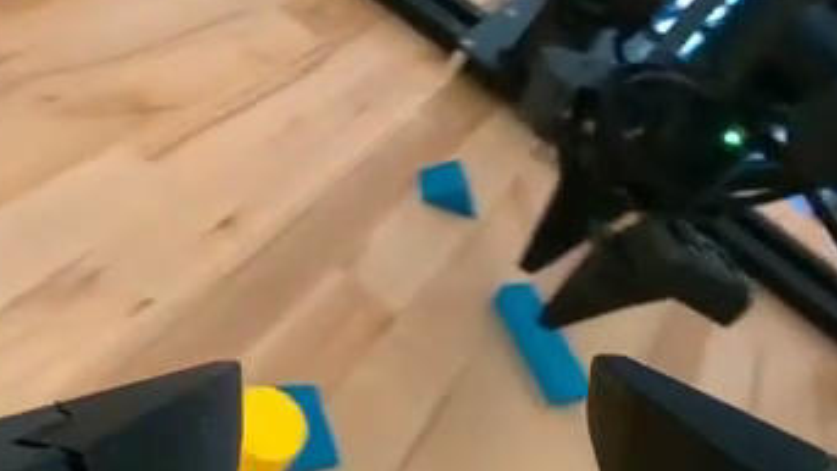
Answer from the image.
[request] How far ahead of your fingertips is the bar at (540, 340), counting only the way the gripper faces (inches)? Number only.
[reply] 12.7
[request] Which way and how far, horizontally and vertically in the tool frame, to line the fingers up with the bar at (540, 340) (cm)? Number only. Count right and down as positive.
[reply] 10.5, 14.8
